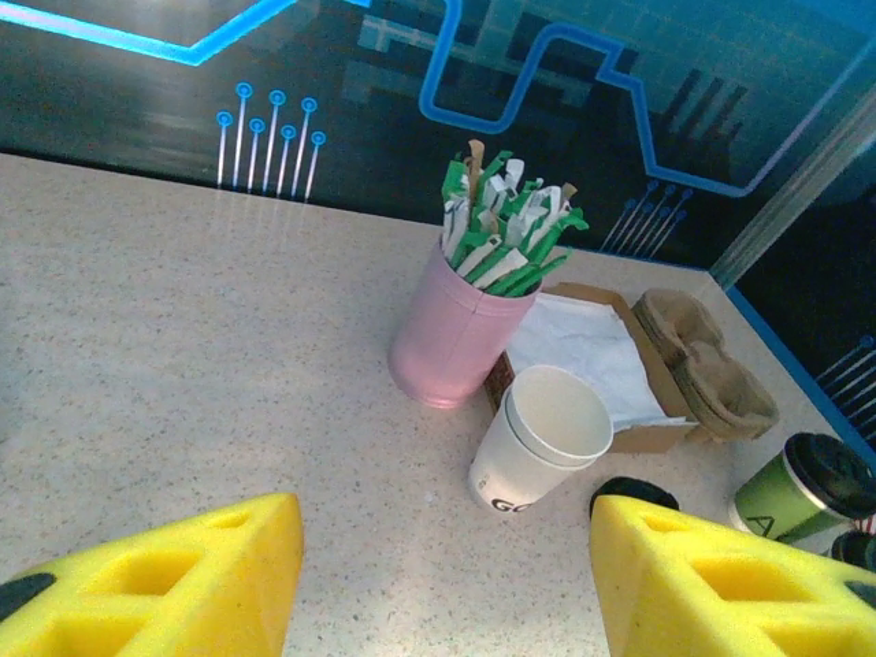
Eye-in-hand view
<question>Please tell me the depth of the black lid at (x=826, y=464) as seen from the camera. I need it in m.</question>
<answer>0.485 m</answer>
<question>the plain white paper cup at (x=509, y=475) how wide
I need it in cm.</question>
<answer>7.3 cm</answer>
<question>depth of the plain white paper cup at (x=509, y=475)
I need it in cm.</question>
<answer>42.4 cm</answer>
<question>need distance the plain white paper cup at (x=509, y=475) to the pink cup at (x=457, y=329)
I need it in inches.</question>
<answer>5.1 in</answer>
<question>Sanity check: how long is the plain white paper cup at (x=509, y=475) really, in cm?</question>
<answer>13.7 cm</answer>
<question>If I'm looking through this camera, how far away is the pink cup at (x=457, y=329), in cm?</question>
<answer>46.6 cm</answer>
